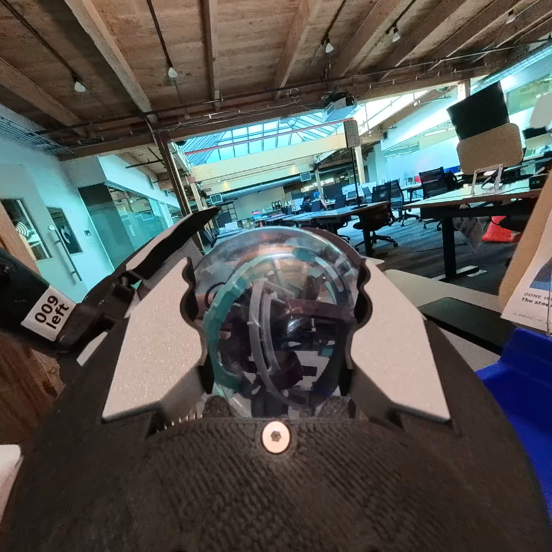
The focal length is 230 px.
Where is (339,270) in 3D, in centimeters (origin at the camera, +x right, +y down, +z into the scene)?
(4.0, -0.3, 14.6)

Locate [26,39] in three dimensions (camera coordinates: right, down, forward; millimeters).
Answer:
(-2787, -2636, 2582)

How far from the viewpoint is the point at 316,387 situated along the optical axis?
13.7 cm

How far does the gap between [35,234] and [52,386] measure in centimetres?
357.9

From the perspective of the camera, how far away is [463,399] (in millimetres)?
61

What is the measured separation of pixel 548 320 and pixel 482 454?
12.02 inches

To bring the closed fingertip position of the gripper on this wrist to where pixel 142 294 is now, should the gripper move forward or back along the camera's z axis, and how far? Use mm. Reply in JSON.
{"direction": "forward", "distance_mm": 67}

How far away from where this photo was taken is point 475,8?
13.214 feet

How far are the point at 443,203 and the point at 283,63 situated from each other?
157.87 inches

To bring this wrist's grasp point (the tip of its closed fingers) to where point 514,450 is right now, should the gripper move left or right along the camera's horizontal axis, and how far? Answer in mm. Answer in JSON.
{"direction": "right", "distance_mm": 53}

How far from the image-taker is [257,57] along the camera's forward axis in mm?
3831

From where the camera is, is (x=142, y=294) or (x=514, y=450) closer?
(x=514, y=450)

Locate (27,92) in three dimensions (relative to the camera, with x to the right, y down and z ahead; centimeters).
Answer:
(-322.7, -238.0, 300.7)

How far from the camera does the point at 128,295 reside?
0.682 feet

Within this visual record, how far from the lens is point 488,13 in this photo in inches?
161.26

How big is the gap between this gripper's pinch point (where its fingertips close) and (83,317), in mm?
171

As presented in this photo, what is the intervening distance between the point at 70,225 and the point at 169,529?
549.1cm

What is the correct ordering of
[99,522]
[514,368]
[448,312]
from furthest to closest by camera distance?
[448,312]
[514,368]
[99,522]

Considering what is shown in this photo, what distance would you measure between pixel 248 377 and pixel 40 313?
18.0 centimetres

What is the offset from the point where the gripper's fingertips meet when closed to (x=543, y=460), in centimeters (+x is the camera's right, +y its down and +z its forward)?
(25.8, 19.3, 7.1)

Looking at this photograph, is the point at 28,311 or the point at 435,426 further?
the point at 28,311

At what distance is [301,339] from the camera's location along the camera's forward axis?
137 mm

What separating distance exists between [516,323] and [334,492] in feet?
1.14

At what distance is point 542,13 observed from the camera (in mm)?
4274

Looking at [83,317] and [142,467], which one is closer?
[142,467]

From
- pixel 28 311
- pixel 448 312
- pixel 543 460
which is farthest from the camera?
pixel 448 312

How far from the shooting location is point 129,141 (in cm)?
455.0
